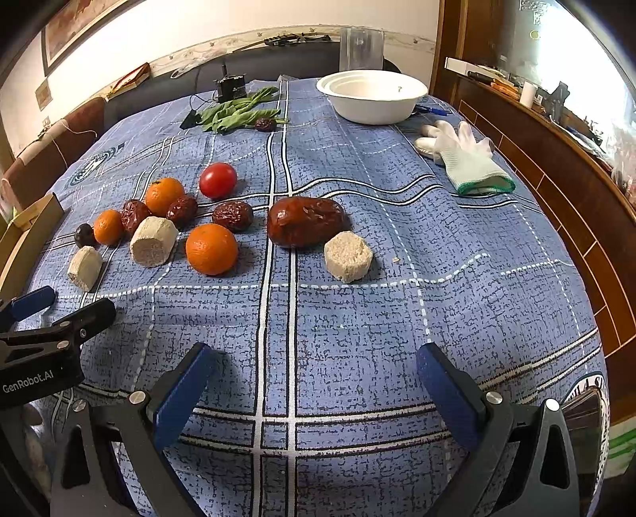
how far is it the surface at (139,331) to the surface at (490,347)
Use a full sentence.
The Euclidean distance from the surface at (139,331) to the surface at (490,347) measures 19.2 cm.
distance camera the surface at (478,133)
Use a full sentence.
The camera sees the surface at (478,133) at a depth of 28.6 cm.
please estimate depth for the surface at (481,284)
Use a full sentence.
Looking through the camera, the surface at (481,284) is about 11.2 cm away.
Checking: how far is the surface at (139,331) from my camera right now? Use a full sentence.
Relative to the camera, the surface at (139,331) sits at a depth of 11.6 cm.
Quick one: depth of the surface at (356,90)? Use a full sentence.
The estimated depth of the surface at (356,90) from the camera is 29.1 cm.
